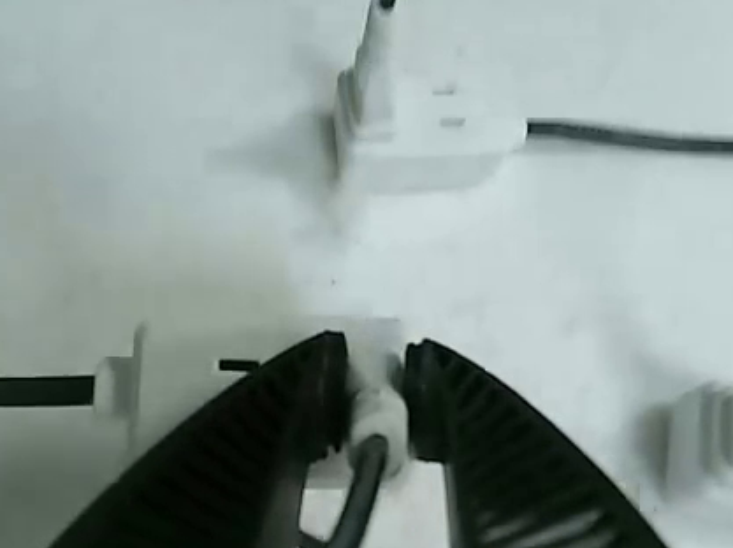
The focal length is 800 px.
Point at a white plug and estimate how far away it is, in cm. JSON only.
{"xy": [406, 136], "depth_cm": 21.4}
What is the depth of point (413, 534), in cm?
18.8
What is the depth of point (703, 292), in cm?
22.6
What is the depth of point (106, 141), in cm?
22.6
